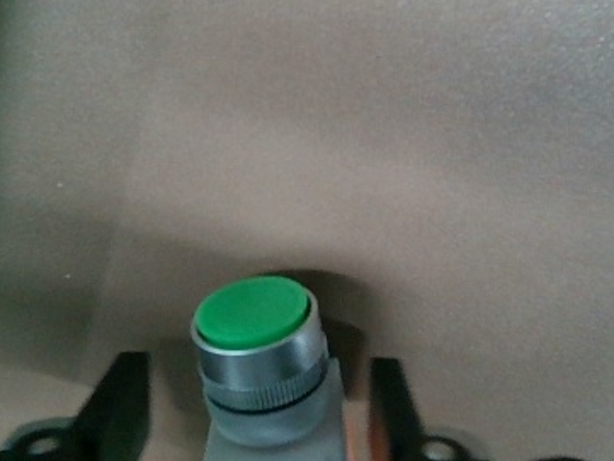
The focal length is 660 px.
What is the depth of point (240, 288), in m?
0.145
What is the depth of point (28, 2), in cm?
13.3
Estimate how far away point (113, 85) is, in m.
0.139
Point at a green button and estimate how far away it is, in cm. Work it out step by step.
Location: (257, 312)
Opposite edges: (196, 323), (309, 302)
Size in the image = sqrt((309 - 196)^2 + (323 - 302)^2) = 115 px
Actual size ≈ 2.4 cm
Distance = focal length * actual size / size in the image = 660 * 2.4 / 115 = 13.8 cm
